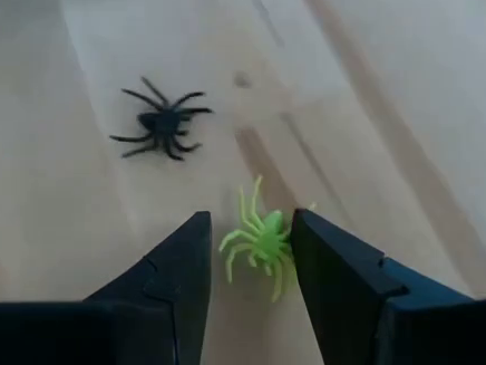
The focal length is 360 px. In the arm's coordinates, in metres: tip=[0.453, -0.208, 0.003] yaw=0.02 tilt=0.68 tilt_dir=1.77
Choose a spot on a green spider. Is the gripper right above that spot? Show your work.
Green spider: pixel (266, 236)
Where the gripper would land: (260, 227)
Error right in the picture ≈ 0.002 m
Error up in the picture ≈ -0.003 m
Picture right, in the arm's axes = (cos(yaw), sin(yaw)) = (cos(0.02), sin(0.02)) = (1.000, 0.020)
Picture up, in the arm's axes = (-sin(yaw), cos(yaw)) = (-0.020, 1.000)
Move = error right · picture right + error up · picture up = 0.002 · (1.000, 0.020) + (-0.003) · (-0.020, 1.000) = (0.002, -0.003) m
New position = tip + move = (0.453, -0.208) + (0.002, -0.003) = (0.455, -0.211) m
Length of the move = √(0.002² + (-0.003)²) = 0.004 m
Lined up (within 0.02 m)? 0.004 < 0.02, so yes
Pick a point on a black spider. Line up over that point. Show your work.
Black spider: pixel (161, 121)
Where the gripper would land: (260, 227)
Error right in the picture ≈ -0.033 m
Error up in the picture ≈ 0.038 m
Picture right, in the arm's axes = (cos(yaw), sin(yaw)) = (cos(0.02), sin(0.02)) = (1.000, 0.020)
Picture up, in the arm's axes = (-sin(yaw), cos(yaw)) = (-0.020, 1.000)
Move = error right · picture right + error up · picture up = -0.033 · (1.000, 0.020) + 0.038 · (-0.020, 1.000) = (-0.034, 0.037) m
New position = tip + move = (0.453, -0.208) + (-0.034, 0.037) = (0.419, -0.171) m
Length of the move = √((-0.034)² + 0.037²) = 0.050 m
Already lined up (within 0.02 m)? 0.050 ≥ 0.02, so no
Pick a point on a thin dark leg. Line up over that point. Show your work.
Thin dark leg: pixel (145, 98)
Where the gripper would land: (260, 227)
Error right in the picture ≈ -0.039 m
Error up in the picture ≈ 0.046 m
Picture right, in the arm's axes = (cos(yaw), sin(yaw)) = (cos(0.02), sin(0.02)) = (1.000, 0.020)
Picture up, in the arm's axes = (-sin(yaw), cos(yaw)) = (-0.020, 1.000)
Move = error right · picture right + error up · picture up = -0.039 · (1.000, 0.020) + 0.046 · (-0.020, 1.000) = (-0.040, 0.045) m
New position = tip + move = (0.453, -0.208) + (-0.040, 0.045) = (0.413, -0.163) m
Length of the move = √((-0.040)² + 0.045²) = 0.060 m
Already lined up (within 0.02 m)? 0.060 ≥ 0.02, so no
